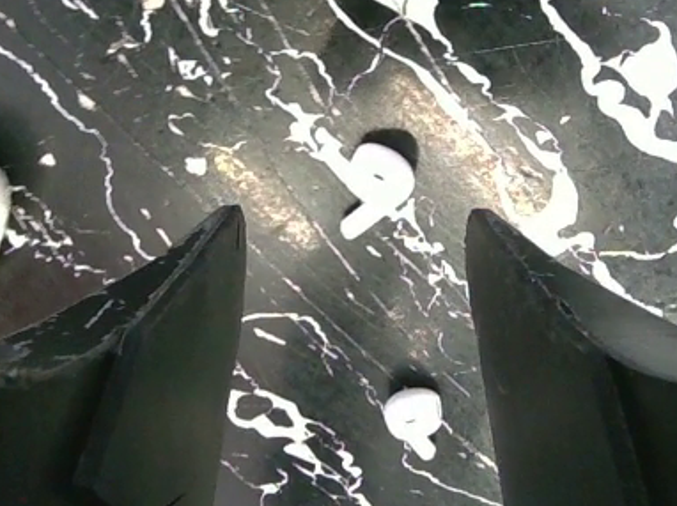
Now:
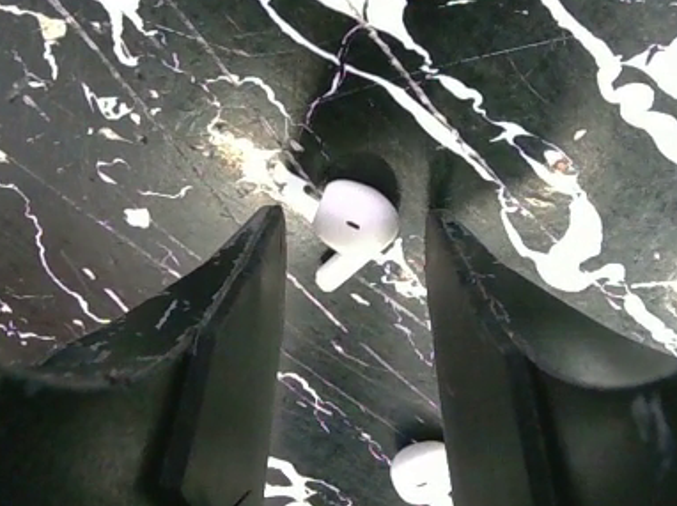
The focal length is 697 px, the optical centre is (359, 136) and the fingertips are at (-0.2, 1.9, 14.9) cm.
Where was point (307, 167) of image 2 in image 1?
[344, 131]
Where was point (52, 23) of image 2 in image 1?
out of view
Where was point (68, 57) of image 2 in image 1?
[161, 25]
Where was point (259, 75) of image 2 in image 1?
[314, 51]
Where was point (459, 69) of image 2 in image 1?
[474, 59]
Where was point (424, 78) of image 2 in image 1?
[445, 64]
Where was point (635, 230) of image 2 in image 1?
[604, 204]
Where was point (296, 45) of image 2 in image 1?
[347, 29]
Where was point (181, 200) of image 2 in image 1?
[235, 153]
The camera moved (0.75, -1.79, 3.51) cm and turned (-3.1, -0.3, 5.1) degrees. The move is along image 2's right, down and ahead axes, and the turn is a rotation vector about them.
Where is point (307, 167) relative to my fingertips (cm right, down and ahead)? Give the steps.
Match in image 1: (344, 131)
Lens distortion: small
Corrected for the turn = (344, 131) rotated by (3.1, 0.3, -5.1) degrees = (346, 94)
Shift in y = 94 - 167 = -73 px
Pixels from centre = 94 - 136 = -42 px
Depth = (focal length × move down - pixels from centre × move ahead) / shift = (697 × (-1.79) - (-42) × 3.51) / (-73) = (-1247.63 - (-147.42)) / (-73) = -1100.21 / (-73) = 15.1 cm
Right of the camera = (x - centre x) × depth / focal length = (307 - 359) × 15.1 / 697 = -1.1 cm
Down from the camera = (y - centre y) × depth / focal length = (167 - 136) × 15.1 / 697 = 0.7 cm
Offset = (right, down, depth) - fingertips = (-1.1, 0.7, 15.1) - (-0.2, 1.9, 14.9) = (-0.9, -1.2, 0.2) cm
Would closing now pinch that exact spot? maybe
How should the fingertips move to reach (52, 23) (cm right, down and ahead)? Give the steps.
Match in image 1: out of view, so can't triangulate
Depth by eye ≈ 14.3 cm
Right of the camera = (x - centre x) × depth / focal length = (52 - 359) × 14.3 / 697 = -6.3 cm
Down from the camera = (y - centre y) × depth / focal length = (23 - 136) × 14.3 / 697 = -2.3 cm
Offset = (right, down, depth) - fingertips = (-6.3, -2.3, 14.3) - (-0.2, 1.9, 14.9) = (-6.1, -4.2, -0.6) cm
Would closing now pinch that exact spot? no
